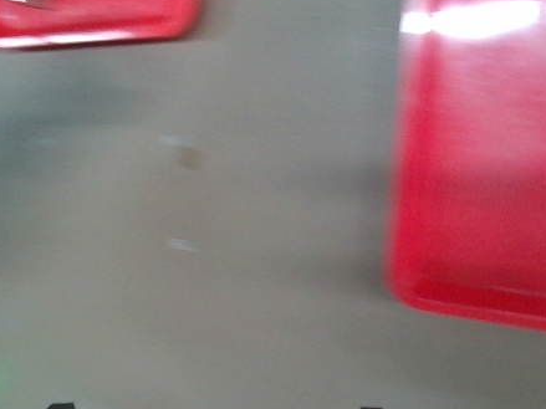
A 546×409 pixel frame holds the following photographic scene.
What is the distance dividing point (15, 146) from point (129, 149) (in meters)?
0.20

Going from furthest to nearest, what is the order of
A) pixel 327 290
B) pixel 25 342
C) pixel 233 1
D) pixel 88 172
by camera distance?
pixel 25 342 > pixel 88 172 > pixel 327 290 > pixel 233 1

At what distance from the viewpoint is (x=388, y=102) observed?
1.576 ft

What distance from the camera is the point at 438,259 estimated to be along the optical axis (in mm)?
495

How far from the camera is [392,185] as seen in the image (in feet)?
1.63

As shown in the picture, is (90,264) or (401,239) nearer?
(401,239)

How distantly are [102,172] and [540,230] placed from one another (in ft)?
1.67

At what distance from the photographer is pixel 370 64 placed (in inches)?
18.87

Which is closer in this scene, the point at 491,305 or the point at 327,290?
the point at 491,305

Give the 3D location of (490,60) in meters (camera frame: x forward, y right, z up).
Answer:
(0.442, 0.192, 0.127)

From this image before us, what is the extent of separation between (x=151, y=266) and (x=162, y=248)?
0.116ft

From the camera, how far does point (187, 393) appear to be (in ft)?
2.17

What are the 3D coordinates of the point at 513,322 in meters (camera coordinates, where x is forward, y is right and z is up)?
(0.457, 0.228, -0.113)

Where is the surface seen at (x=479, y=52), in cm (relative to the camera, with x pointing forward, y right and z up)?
(44.3, 18.3, 13.4)

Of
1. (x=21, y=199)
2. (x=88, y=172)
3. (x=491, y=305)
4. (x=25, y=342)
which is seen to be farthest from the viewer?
(x=25, y=342)

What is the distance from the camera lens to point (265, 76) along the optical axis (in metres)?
0.52

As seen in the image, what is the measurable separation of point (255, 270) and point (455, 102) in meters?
0.28

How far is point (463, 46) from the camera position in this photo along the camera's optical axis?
44.7cm

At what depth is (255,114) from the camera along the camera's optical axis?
0.54 metres

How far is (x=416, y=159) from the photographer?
0.47m

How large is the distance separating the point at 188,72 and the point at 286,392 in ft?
1.34

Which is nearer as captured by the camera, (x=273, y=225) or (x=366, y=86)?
(x=366, y=86)

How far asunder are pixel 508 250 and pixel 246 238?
0.912ft
